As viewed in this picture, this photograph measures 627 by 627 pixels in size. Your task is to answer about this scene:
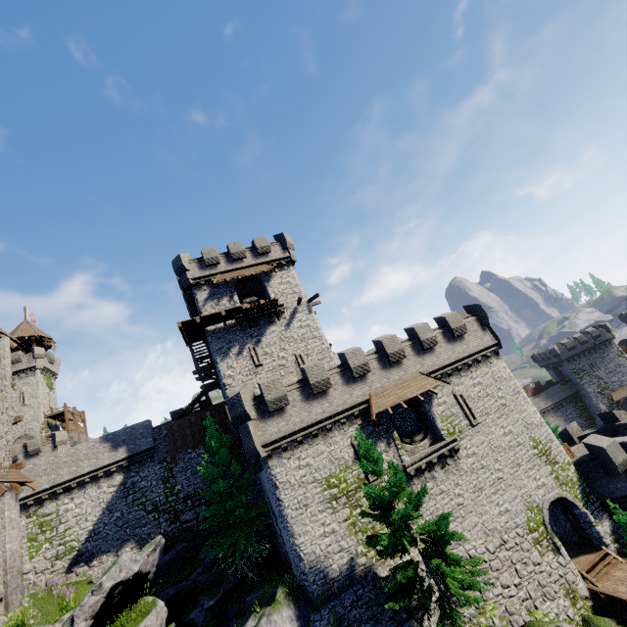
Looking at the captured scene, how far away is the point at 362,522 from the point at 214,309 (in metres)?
19.8

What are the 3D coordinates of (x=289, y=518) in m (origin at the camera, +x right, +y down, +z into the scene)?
(-1.32, 11.28, 17.23)

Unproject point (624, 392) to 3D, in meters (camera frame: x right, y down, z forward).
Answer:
(57.11, 14.48, 57.56)

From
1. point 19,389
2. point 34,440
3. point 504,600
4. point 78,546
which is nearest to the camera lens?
point 504,600

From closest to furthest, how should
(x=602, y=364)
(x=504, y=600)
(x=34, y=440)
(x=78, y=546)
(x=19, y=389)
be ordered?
(x=504, y=600)
(x=78, y=546)
(x=34, y=440)
(x=19, y=389)
(x=602, y=364)

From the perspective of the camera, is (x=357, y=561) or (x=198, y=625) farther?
(x=198, y=625)

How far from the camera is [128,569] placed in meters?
16.4

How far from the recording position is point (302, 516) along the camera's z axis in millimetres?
17344

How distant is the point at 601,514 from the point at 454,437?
10.9 m

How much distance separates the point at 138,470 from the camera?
2791cm

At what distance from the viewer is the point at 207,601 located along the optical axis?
20812 mm

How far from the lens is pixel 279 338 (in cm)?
2784

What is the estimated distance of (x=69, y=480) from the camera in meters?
26.3

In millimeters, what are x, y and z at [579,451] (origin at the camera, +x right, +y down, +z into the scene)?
(21887, 11326, 25797)

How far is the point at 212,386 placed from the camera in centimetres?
3141

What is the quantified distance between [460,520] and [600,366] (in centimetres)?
6189

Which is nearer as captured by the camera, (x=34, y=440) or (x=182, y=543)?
(x=182, y=543)

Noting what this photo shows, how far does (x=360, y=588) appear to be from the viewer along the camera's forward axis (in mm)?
16078

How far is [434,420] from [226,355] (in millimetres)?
16678

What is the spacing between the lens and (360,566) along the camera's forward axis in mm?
16781

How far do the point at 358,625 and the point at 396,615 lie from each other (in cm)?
203

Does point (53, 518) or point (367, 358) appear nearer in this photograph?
point (367, 358)

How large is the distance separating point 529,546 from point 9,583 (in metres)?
27.6
